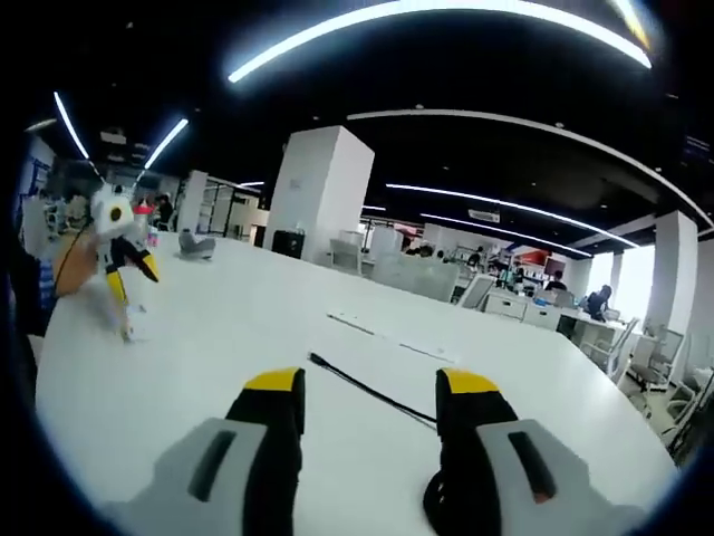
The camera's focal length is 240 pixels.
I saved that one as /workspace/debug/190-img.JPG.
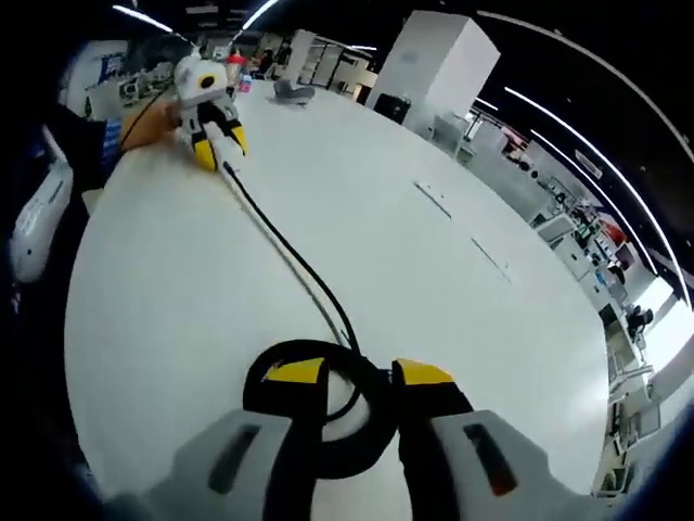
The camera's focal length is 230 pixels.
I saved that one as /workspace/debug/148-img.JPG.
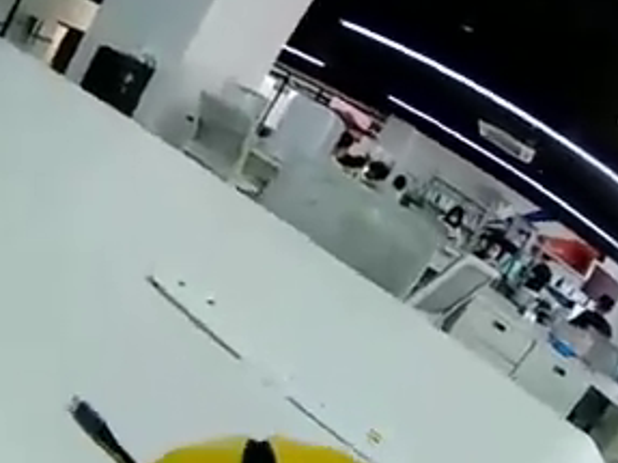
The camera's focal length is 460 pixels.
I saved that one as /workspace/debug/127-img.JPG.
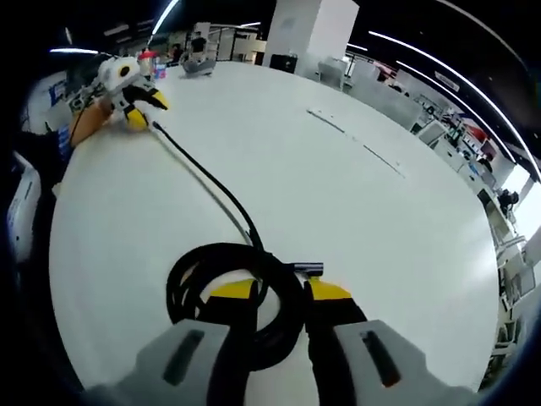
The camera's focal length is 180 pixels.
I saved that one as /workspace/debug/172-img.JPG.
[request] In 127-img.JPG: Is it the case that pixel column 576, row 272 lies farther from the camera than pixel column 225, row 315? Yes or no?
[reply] Yes
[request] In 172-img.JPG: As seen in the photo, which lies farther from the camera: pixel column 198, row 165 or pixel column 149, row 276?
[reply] I think pixel column 198, row 165.
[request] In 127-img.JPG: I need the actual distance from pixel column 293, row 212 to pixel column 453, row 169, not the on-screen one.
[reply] Somewhere around 444.0 centimeters.
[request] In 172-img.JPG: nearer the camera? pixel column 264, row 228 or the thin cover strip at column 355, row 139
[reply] Pixel column 264, row 228 is the nearer one.
